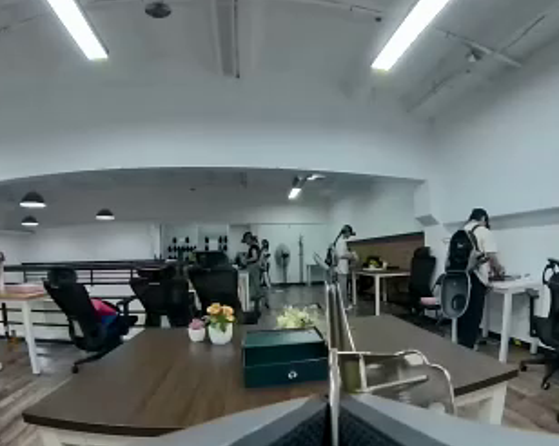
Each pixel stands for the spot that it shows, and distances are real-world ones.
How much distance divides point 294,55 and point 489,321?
400.8 centimetres

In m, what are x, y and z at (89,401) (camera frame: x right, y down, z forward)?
(-0.446, 0.384, 0.494)

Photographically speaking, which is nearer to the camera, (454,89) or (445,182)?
(454,89)

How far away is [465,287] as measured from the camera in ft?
7.02

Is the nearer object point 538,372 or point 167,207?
point 538,372

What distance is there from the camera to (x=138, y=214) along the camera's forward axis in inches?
185.37

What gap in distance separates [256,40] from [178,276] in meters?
2.64

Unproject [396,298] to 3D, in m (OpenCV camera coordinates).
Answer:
(1.763, 1.135, 3.786)

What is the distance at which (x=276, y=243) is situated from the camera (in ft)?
16.73

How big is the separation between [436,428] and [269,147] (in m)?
3.51

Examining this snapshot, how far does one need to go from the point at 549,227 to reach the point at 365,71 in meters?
2.67

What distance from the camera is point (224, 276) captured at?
2.37m

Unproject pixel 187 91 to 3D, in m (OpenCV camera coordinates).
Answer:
(-1.190, -1.681, 3.376)

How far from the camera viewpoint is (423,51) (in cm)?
254.7

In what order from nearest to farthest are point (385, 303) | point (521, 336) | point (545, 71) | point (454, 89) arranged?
point (545, 71) < point (521, 336) < point (454, 89) < point (385, 303)

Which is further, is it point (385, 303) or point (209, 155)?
point (385, 303)

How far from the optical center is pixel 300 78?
3539 mm

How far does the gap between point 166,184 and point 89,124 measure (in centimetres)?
177.8

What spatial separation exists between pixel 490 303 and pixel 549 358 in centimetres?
113.6

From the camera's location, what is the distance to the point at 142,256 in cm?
457.5

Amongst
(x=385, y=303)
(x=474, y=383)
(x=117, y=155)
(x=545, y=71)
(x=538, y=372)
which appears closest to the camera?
(x=474, y=383)

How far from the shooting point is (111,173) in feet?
11.07

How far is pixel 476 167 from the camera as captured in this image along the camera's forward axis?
269.9cm
